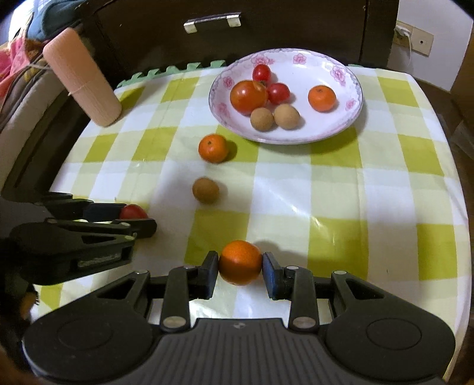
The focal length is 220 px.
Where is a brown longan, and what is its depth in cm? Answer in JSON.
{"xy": [205, 190], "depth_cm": 20.9}
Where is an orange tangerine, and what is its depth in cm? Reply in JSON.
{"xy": [240, 261], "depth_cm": 13.3}
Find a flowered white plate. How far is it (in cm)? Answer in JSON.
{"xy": [316, 123], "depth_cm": 22.7}
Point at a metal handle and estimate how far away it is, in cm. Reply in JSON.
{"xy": [212, 21], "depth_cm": 24.4}
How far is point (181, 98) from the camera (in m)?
0.31
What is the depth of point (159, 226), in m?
0.22
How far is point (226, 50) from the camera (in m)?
0.31
